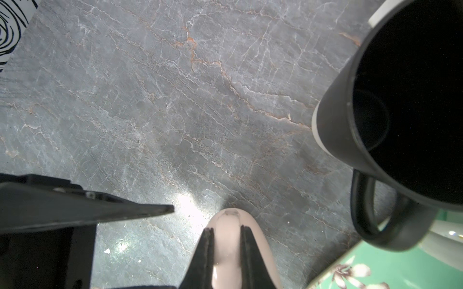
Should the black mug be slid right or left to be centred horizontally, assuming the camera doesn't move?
Left.
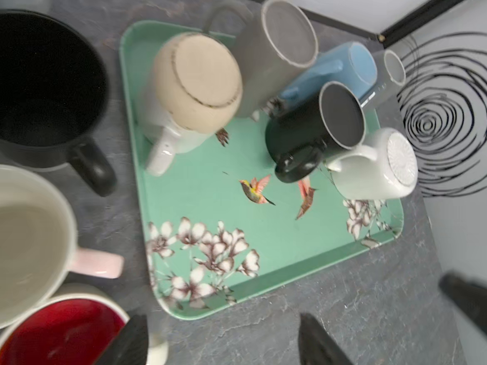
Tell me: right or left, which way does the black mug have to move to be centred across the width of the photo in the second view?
Left.
